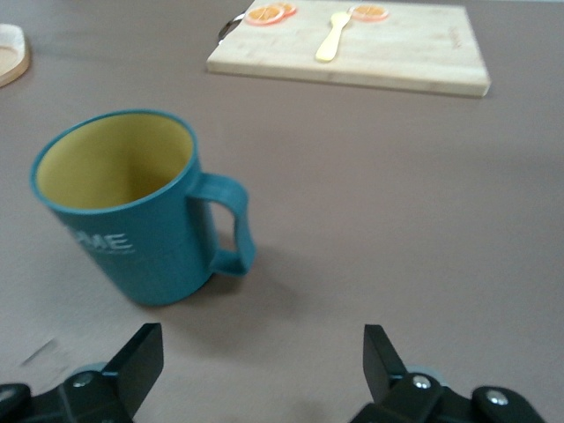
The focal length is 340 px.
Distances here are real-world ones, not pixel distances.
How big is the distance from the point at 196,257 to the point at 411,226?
16.2cm

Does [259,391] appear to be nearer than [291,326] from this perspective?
Yes

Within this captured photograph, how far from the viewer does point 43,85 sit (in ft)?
1.38

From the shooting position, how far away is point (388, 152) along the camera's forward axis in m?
0.32

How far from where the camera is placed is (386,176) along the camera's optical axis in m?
0.30

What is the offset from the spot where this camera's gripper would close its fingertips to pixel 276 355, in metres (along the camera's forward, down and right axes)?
(0.037, 0.021, 0.005)

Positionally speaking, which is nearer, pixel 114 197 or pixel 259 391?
pixel 259 391

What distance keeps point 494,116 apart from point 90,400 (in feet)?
1.36

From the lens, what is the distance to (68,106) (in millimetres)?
388

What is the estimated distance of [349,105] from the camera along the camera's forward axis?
37.6cm

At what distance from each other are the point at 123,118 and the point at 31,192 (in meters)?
0.16

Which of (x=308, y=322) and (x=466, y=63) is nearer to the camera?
(x=308, y=322)

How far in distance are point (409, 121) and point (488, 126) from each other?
0.08 meters

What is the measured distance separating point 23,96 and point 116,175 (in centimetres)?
29.1

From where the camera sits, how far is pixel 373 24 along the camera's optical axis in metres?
0.48

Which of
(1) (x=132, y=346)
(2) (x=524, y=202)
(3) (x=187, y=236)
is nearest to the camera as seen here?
(1) (x=132, y=346)

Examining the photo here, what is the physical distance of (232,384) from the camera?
0.19 m

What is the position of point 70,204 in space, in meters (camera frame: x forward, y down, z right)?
(0.194, -0.006, -0.122)

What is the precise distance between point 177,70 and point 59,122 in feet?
0.50

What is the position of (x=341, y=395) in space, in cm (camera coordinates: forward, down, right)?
(18.6, 9.9, 3.1)

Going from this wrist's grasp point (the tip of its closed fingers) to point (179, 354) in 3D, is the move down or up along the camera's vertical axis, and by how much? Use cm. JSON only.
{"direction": "down", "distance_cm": 2.1}

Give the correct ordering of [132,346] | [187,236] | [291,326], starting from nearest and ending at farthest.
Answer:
[132,346] → [187,236] → [291,326]

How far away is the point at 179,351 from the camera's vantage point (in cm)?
20.4

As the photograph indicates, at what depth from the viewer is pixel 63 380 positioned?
194 millimetres

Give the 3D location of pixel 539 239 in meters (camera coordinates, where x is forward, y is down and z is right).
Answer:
(0.253, 0.018, 0.191)

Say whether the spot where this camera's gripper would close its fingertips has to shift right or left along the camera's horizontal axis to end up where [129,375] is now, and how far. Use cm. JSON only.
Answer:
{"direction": "left", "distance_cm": 4.5}

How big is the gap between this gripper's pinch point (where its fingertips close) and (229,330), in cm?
5.4
